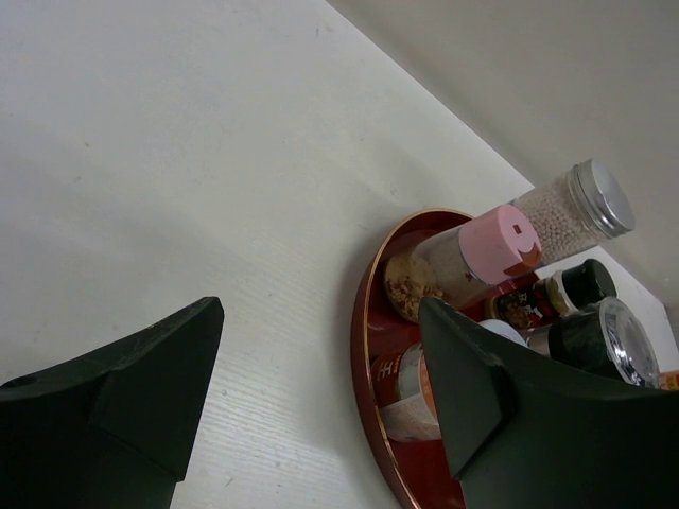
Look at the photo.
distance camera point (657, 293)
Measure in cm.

~77.0 cm

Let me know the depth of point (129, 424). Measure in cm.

~8.5 cm

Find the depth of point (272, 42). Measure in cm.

~37.9 cm

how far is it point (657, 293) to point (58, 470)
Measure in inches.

~37.9 in

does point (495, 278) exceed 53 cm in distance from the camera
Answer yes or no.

no

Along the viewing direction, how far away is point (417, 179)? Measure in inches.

~17.1 in

